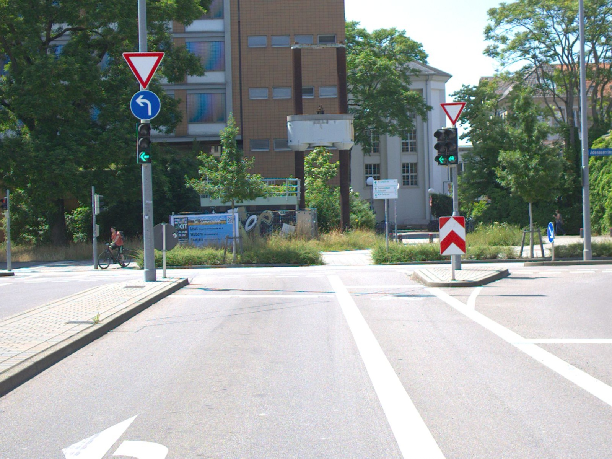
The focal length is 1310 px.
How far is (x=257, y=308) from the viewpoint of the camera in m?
20.5

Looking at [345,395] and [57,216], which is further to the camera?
[57,216]

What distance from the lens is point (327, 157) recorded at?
261 ft

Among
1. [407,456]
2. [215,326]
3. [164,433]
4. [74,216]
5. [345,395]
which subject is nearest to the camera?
[407,456]

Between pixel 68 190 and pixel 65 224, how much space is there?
6.05 meters

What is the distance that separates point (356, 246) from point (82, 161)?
13891 mm

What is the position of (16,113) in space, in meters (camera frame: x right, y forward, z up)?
(-14.12, 63.93, 5.60)

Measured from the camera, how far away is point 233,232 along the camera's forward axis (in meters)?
63.6

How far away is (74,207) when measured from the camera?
69519mm

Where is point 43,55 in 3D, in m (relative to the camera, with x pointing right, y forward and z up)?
(-12.64, 63.10, 8.30)

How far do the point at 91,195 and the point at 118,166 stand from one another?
1975mm

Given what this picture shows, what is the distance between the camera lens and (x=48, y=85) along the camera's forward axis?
6273cm

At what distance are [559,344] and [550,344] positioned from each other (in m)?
0.11

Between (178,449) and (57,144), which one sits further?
(57,144)

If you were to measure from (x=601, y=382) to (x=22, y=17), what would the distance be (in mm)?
54576

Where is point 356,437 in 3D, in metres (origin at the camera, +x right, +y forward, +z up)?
(0.35, 9.02, -1.42)

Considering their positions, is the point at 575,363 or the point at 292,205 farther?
the point at 292,205

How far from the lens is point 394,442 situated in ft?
28.9

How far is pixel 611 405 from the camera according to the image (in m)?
10.4

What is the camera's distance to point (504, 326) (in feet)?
57.9

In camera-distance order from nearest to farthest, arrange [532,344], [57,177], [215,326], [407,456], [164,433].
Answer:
[407,456]
[164,433]
[532,344]
[215,326]
[57,177]

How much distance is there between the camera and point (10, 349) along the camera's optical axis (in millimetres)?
13402

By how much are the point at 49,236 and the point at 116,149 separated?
727 cm
